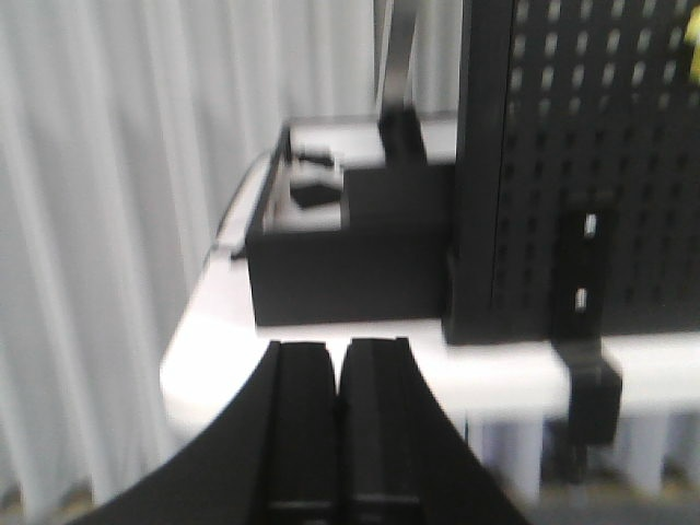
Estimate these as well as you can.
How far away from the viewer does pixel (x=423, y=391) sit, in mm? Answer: 95
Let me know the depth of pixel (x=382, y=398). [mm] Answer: 93
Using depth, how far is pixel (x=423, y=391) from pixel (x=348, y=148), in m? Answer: 0.634
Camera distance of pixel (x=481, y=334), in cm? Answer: 33.4
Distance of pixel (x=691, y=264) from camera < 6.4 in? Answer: no
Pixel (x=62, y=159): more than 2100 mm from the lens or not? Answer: no
